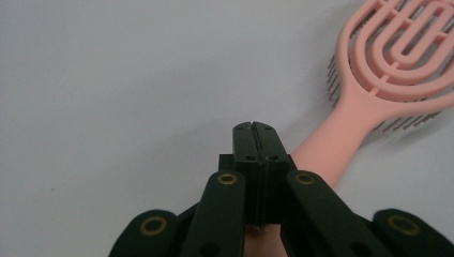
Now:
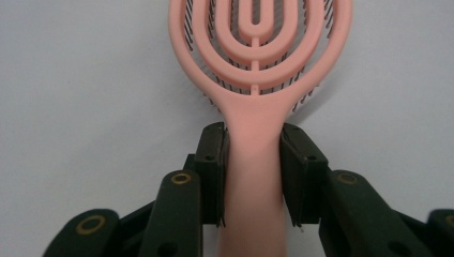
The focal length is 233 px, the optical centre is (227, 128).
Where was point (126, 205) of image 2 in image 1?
hidden
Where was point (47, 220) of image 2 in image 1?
[170, 155]
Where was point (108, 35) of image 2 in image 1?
[233, 36]
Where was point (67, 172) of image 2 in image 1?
[190, 125]
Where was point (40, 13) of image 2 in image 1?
[183, 11]
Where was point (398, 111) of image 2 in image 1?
out of view
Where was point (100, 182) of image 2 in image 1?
[215, 137]
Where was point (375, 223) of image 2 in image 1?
on the gripper
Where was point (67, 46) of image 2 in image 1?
[201, 37]
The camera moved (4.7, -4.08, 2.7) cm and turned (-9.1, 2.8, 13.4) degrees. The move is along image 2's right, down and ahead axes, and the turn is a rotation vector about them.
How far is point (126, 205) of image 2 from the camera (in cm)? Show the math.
In image 1: hidden, so can't triangulate
Depth by eye ~ 10.9 cm
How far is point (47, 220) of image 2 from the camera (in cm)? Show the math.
In image 1: (170, 155)
Lens distortion: small
Corrected for the turn = (170, 155) rotated by (9.1, -2.8, -13.4) degrees = (162, 132)
Shift in x = 162 - 47 = 115 px
Pixels from centre = 162 - 227 = -65 px
Depth = (focal length * move right - pixels from centre * move ahead) / shift = (233 * 4.7 - (-65) * 2.7) / 115 = (1095.1 - (-175.5)) / 115 = 1270.6 / 115 = 11.0 cm
